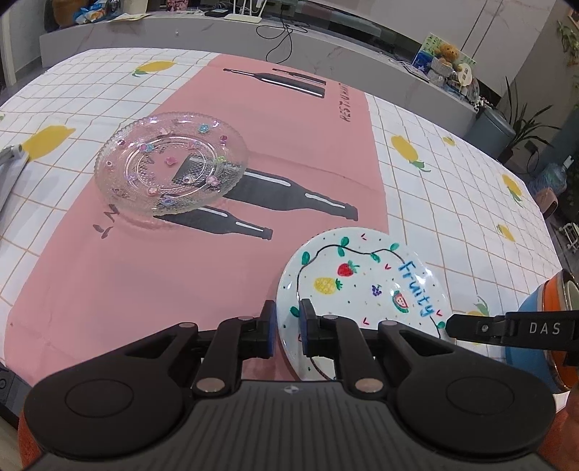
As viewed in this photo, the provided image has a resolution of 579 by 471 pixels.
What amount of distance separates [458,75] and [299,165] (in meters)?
1.696

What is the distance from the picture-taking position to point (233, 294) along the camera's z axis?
0.184 m

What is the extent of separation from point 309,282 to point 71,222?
0.206 meters

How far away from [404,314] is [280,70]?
1.480ft

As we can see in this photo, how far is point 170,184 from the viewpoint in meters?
0.222

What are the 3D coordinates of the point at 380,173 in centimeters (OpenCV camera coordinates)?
(11.1, -8.5, 31.3)

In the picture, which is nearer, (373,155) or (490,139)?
(373,155)

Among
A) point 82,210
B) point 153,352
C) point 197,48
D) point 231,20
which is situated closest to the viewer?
point 153,352

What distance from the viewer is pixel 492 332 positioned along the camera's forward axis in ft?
0.450

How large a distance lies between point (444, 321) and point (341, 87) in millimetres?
437

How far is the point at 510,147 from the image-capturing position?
1.350 metres

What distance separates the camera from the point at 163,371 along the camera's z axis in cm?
6.1

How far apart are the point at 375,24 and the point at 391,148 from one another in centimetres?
147.7

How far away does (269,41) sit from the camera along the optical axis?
112.1cm

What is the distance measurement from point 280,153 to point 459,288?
0.242 m

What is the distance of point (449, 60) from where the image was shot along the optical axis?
3.819 ft

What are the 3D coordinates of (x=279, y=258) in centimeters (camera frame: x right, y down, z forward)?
(-0.8, 1.3, 20.9)

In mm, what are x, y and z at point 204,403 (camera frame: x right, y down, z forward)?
(-20, 37, 52)

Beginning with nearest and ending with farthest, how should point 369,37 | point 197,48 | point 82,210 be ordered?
point 82,210
point 197,48
point 369,37

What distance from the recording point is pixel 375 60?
1.156 m

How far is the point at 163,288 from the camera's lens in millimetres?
172

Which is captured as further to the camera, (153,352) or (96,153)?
(96,153)

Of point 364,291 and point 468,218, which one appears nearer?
point 364,291
